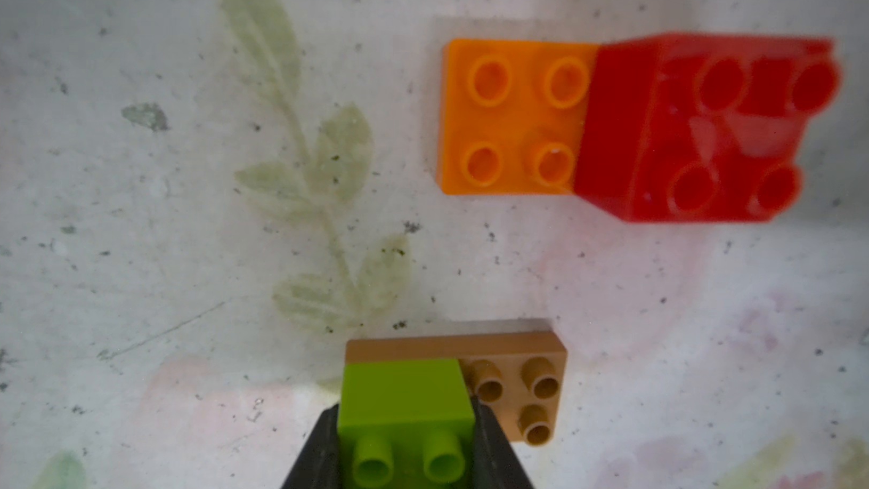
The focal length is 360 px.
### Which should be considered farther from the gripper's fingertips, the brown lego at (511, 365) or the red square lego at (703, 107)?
the red square lego

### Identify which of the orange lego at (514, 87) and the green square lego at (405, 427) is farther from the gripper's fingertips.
the orange lego

